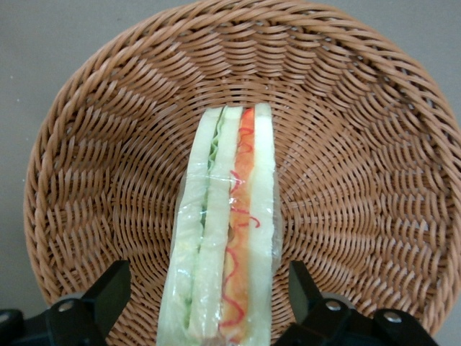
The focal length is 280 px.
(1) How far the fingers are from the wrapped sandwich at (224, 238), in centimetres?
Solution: 3.8 centimetres
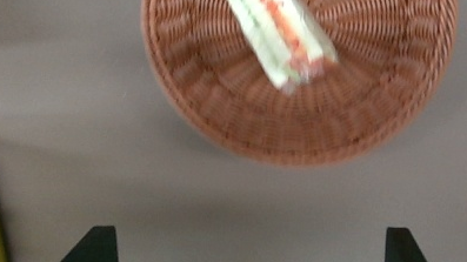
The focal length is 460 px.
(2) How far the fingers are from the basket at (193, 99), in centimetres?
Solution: 31.0 centimetres
